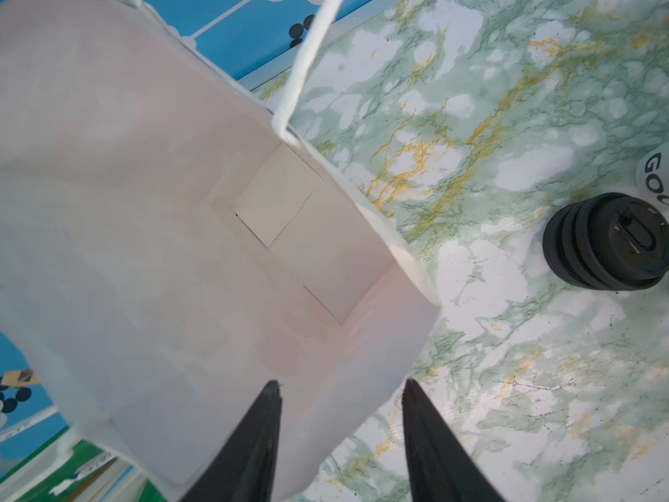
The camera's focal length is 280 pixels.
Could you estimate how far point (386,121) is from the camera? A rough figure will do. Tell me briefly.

34 cm.

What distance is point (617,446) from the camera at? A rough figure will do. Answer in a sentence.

Point (617,446) sits about 31 cm away.

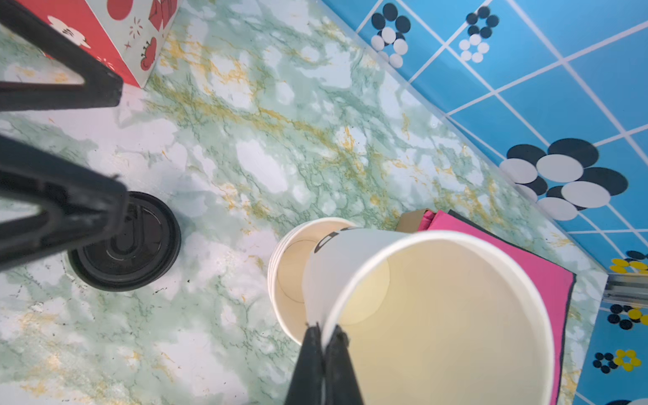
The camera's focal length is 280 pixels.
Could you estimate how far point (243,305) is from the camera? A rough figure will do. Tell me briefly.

34 cm.

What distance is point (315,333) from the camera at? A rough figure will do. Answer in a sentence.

Point (315,333) sits about 9 cm away.

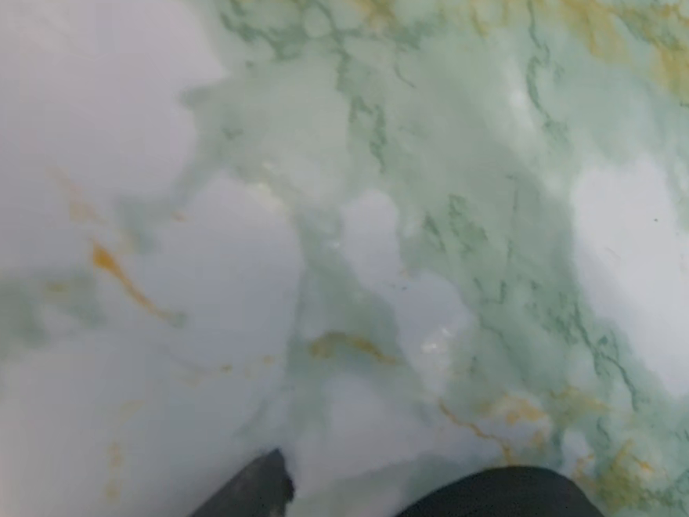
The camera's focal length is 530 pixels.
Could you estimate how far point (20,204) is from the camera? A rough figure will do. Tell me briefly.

9 cm.

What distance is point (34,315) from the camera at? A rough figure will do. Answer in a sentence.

Point (34,315) sits about 10 cm away.

